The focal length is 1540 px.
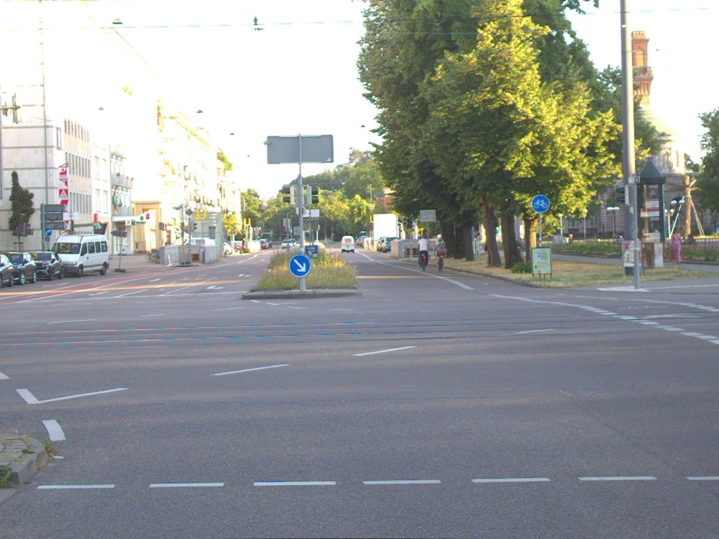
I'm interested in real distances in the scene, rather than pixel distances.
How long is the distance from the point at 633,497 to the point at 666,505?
32 cm

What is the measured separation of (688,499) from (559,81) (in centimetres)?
6085

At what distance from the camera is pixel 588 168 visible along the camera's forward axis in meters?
61.7

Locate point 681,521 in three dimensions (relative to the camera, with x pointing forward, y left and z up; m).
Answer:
(8.72, -1.82, -1.41)

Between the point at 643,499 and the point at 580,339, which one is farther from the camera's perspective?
the point at 580,339

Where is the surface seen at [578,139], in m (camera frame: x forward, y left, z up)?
(56.69, -8.03, 4.76)

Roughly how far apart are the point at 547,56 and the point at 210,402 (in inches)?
1796

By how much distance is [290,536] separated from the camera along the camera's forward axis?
8334 mm

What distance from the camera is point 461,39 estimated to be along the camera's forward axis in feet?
224

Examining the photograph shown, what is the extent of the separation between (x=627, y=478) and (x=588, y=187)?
50.2 meters

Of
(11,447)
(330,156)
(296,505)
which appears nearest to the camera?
(296,505)

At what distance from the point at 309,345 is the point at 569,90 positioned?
1625 inches

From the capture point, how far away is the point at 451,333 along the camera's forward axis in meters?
23.9

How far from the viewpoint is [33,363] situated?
19456 millimetres

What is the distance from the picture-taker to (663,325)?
24.2 metres

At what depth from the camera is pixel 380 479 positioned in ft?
33.9

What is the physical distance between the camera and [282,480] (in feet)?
33.4

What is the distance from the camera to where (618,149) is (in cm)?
6115

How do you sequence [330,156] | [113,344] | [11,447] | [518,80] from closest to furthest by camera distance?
[11,447], [113,344], [330,156], [518,80]

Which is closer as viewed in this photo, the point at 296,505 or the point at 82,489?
the point at 296,505

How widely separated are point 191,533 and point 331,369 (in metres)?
9.81

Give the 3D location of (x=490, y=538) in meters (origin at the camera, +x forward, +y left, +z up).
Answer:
(8.26, -0.70, -1.43)

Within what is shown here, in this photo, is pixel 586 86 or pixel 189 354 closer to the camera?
pixel 189 354
